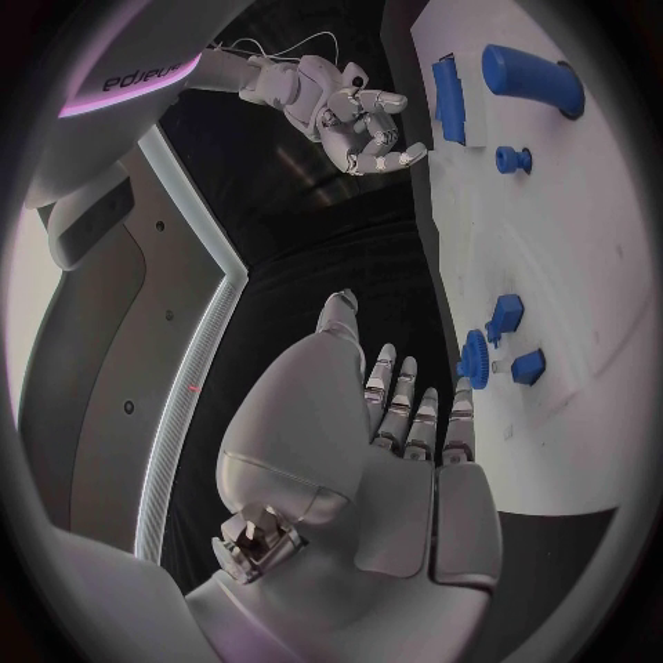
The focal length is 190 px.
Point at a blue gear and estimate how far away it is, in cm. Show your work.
Location: (473, 365)
Edges: (473, 330), (473, 387)
Size in the image = 387 - 330 = 57 px
Real size ≈ 5.6 cm
Depth = focal length · real size / size in the image = 190 · 5.6 / 57 = 18.7 cm
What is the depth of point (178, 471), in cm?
81.9
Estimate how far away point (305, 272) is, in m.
1.228
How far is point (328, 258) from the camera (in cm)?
120.3
